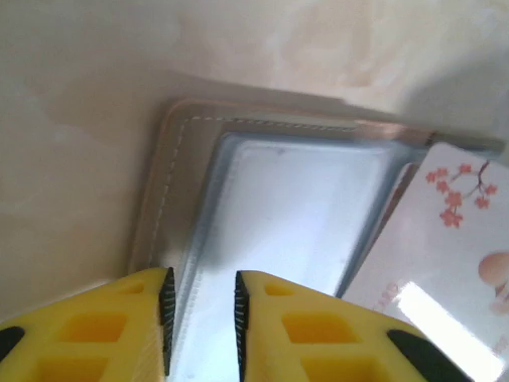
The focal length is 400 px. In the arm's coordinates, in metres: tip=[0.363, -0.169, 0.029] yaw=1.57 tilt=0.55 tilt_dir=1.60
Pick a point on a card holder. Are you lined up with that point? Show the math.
Card holder: at (153, 201)
Where the gripper would land: (193, 273)
Error right in the picture ≈ -0.008 m
Error up in the picture ≈ 0.021 m
Picture right, in the arm's axes = (cos(yaw), sin(yaw)) = (cos(1.57), sin(1.57)) = (0.001, 1.000)
Picture up, in the arm's axes = (-sin(yaw), cos(yaw)) = (-1.000, 0.001)
Move = error right × picture right + error up × picture up = -0.008 × (0.001, 1.000) + 0.021 × (-1.000, 0.001) = (-0.021, -0.008) m
Target = tip + move = (0.363, -0.169) + (-0.021, -0.008) = (0.342, -0.177) m
Length of the move = √((-0.021)² + (-0.008)²) = 0.022 m
Lined up (within 0.02 m)? 0.022 ≥ 0.02, so no
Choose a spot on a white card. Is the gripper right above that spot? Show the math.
White card: at (456, 231)
Where the gripper would land: (193, 273)
Error right in the picture ≈ 0.078 m
Error up in the picture ≈ -0.003 m
Picture right, in the arm's axes = (cos(yaw), sin(yaw)) = (cos(1.57), sin(1.57)) = (0.001, 1.000)
Picture up, in the arm's axes = (-sin(yaw), cos(yaw)) = (-1.000, 0.001)
Move = error right × picture right + error up × picture up = 0.078 × (0.001, 1.000) + (-0.003) × (-1.000, 0.001) = (0.003, 0.078) m
Target = tip + move = (0.363, -0.169) + (0.003, 0.078) = (0.366, -0.091) m
Length of the move = √(0.003² + 0.078²) = 0.078 m
Lined up (within 0.02 m)? 0.078 ≥ 0.02, so no
